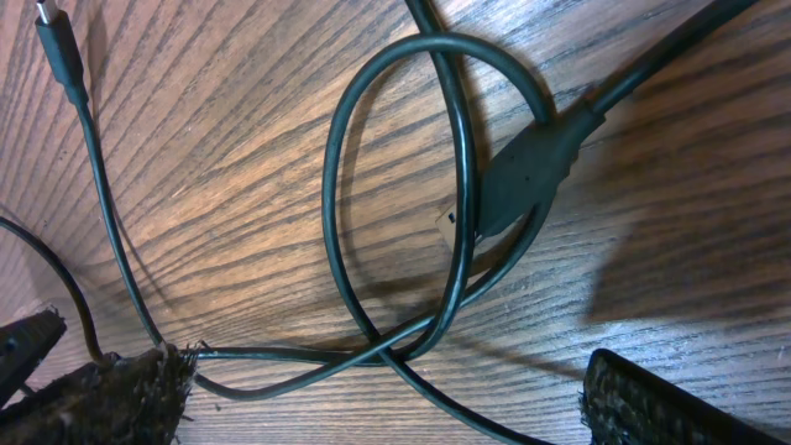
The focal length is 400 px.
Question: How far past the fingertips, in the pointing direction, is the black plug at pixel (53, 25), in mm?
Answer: 82 millimeters

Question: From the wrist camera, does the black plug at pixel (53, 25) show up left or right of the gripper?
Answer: Left

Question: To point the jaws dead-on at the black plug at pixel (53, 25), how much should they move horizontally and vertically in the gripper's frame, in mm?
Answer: Left 118 millimeters, up 75 millimeters

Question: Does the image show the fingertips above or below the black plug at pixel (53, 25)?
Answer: Below

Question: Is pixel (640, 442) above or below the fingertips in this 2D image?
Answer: Below

